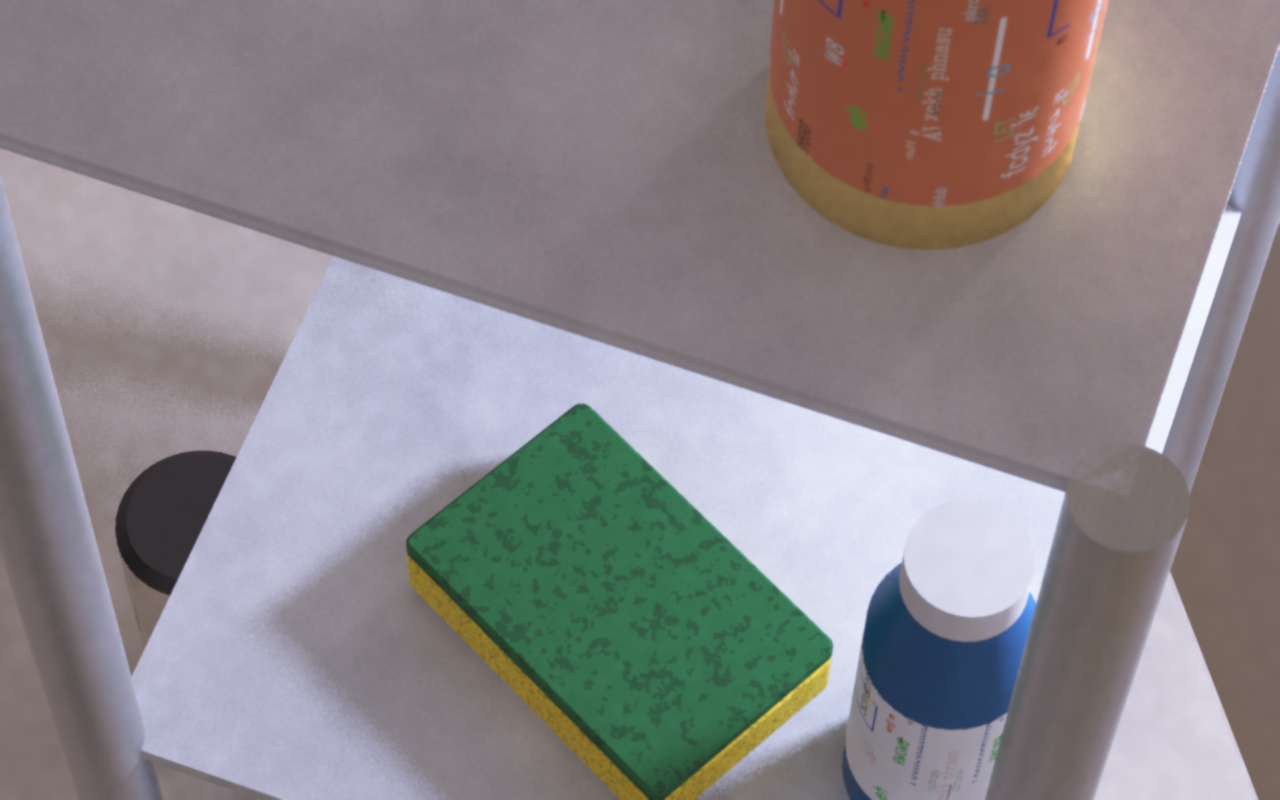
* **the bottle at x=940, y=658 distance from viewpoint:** 812 mm
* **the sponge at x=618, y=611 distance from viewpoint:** 899 mm
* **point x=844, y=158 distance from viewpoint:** 626 mm
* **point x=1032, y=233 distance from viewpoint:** 645 mm
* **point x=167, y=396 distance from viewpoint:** 1293 mm
